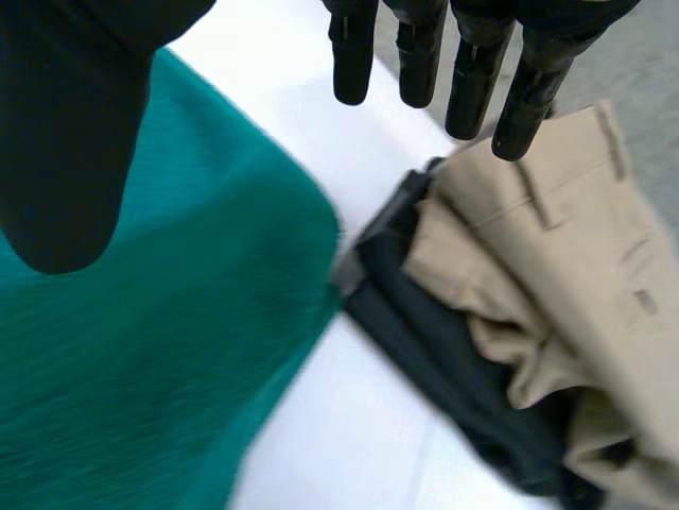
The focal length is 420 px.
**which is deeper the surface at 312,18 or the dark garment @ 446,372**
the surface at 312,18

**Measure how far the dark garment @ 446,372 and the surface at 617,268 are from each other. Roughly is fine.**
0.11 meters

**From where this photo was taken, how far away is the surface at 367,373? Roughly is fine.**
0.24 meters

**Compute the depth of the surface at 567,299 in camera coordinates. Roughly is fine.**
0.20 meters

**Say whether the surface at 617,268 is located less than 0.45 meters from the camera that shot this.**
yes

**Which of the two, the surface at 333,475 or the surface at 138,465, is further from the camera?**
the surface at 333,475

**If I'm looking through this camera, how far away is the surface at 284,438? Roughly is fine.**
0.19 meters

